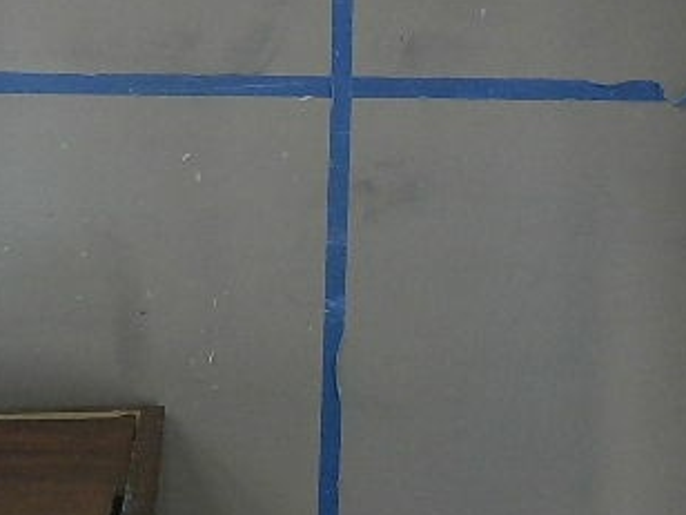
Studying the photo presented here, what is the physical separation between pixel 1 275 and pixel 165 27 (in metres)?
0.141

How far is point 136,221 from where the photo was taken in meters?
0.483

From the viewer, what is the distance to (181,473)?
1.642 ft

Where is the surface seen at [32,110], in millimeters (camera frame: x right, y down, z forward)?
(-145, -69, 469)

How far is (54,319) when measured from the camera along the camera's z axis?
482 mm

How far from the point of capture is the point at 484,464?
523 mm

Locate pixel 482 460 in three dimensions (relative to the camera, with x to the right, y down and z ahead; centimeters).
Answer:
(6.6, 9.8, 52.2)

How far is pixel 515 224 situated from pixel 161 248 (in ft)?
0.556

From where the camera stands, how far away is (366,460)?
20.22 inches

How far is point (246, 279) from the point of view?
1.621ft

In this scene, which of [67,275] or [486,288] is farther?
[486,288]

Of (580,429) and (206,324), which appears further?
(580,429)

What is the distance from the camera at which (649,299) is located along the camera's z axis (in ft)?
1.722

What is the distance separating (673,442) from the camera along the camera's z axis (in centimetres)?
53.5

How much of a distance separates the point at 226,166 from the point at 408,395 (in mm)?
142

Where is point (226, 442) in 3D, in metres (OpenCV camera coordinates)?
(-0.057, 0.089, 0.502)

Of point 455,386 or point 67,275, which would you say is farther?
point 455,386

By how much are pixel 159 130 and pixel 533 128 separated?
0.178m

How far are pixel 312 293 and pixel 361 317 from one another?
0.087 ft

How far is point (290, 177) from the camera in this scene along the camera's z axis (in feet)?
1.612

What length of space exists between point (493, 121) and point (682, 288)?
12.3cm
